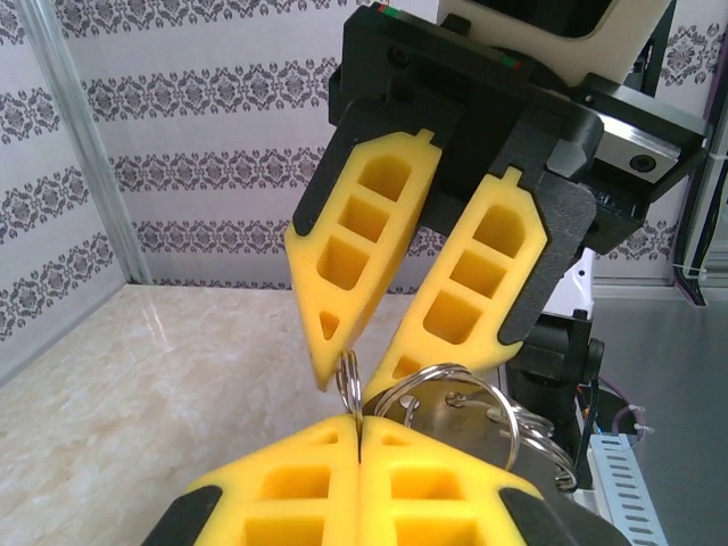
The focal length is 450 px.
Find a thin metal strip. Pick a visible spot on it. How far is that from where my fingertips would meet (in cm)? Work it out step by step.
Where the fingertips would meet: pixel (360, 440), depth ≈ 9.4 cm
Thin metal strip: pixel (51, 56), depth ≈ 73.5 cm
Forward = object depth − fingertip depth = 73.5 − 9.4 = 64.1 cm
Right of the fingertips ≈ -50.7 cm
Down from the fingertips ≈ -40.1 cm
Total distance = √(forward² + right² + down²) = √(64.1² + (-50.7)² + (-40.1)²) = 91.0 cm
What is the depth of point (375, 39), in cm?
11.3
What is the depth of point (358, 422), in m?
0.088
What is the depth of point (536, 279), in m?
0.104
